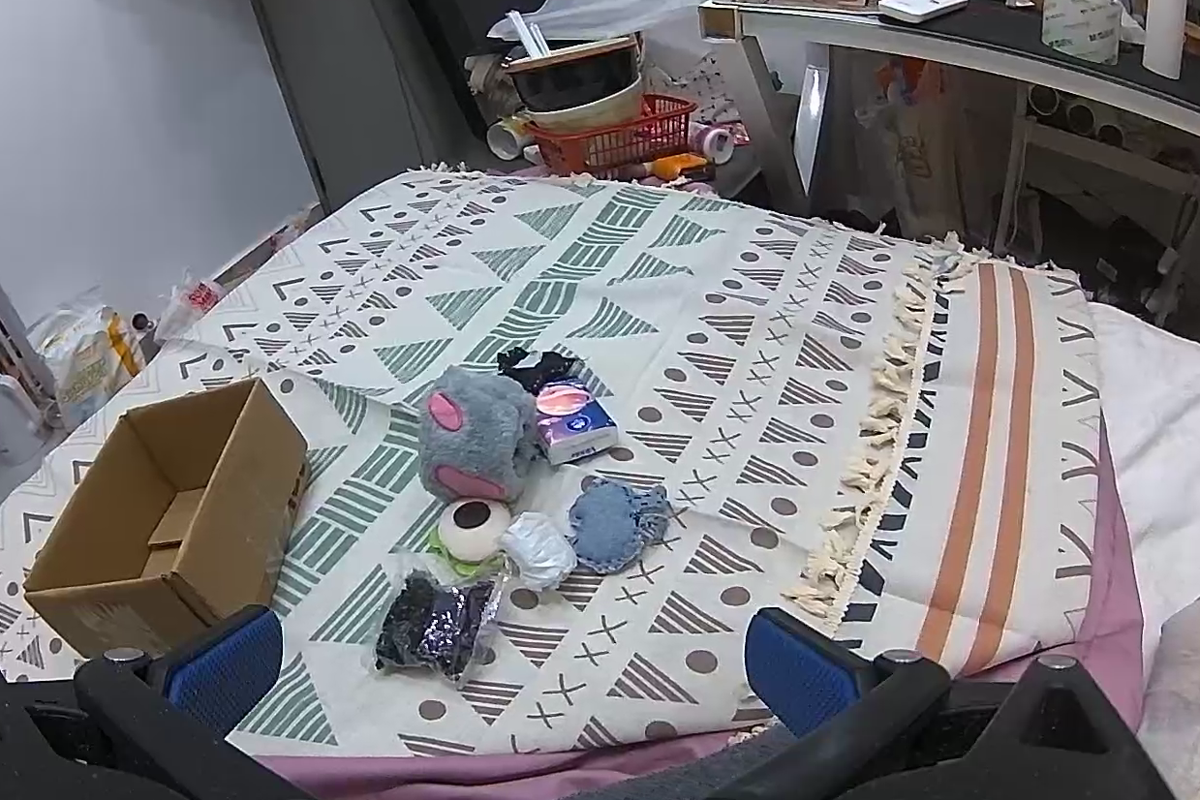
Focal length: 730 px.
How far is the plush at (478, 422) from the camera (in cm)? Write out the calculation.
Physical span ≈ 8.0 cm
Opposite edges: (476, 498), (480, 373)
Span in pixels = √((480 - 476)² + (498 - 373)²) = 125 px
Depth = focal length × physical span / span in pixels = 730 × 8.0 / 125 = 46.7 cm
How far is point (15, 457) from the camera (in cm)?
146.9
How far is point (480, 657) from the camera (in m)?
0.42
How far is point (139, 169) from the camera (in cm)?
148.2
